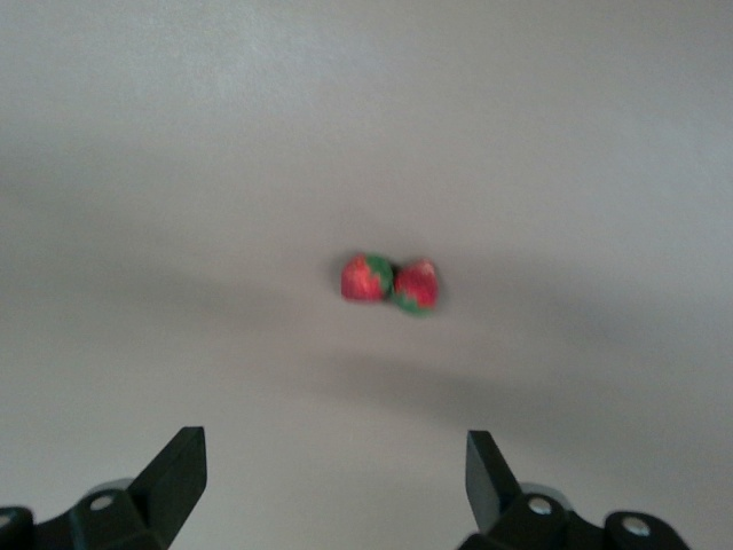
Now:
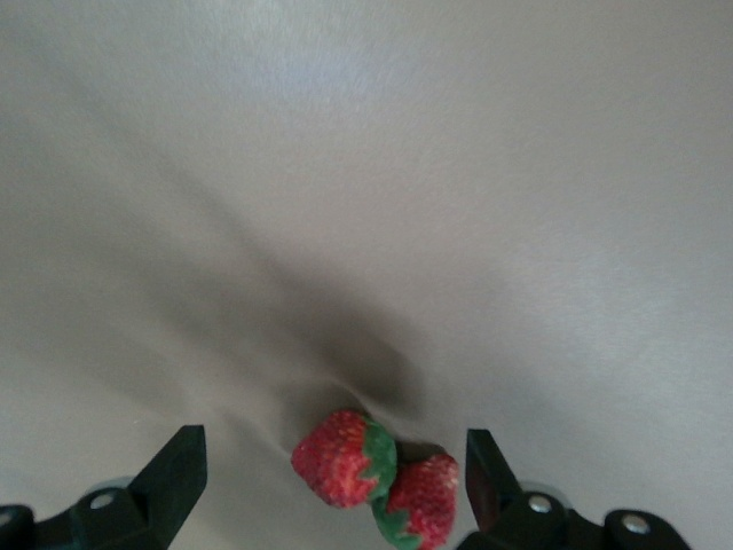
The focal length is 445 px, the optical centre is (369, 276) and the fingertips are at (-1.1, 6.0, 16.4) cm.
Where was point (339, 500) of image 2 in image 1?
[365, 296]
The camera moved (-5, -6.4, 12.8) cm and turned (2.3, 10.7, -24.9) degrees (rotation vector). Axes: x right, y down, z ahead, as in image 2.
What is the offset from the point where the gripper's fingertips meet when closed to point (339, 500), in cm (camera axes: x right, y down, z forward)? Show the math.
Match in image 1: (365, 296)
Lens distortion: small
With the camera's turn undone = (365, 296) rotated by (-2.3, -10.7, 24.9) degrees = (271, 292)
Parallax in y = 292 - 500 = -208 px
Pixels from centre = 292 - 276 = 16 px
Depth = (focal length * move down - pixels from centre * move ahead) / parallax = (445 * (-6.4) - 16 * 12.8) / (-208) = (-2848 - 204.8) / (-208) = -3052.8 / (-208) = 14.7 cm
Right of the camera = (x - centre x) * depth / focal length = (339 - 369) * 14.7 / 445 = -1.0 cm
Down from the camera = (y - centre y) * depth / focal length = (500 - 276) * 14.7 / 445 = 7.4 cm
From the fingertips = (right, down, depth) - fingertips = (-1.0, 7.4, 14.7) - (-1.1, 6.0, 16.4) = (0.1, 1.4, -1.7) cm
Between the fingers? maybe
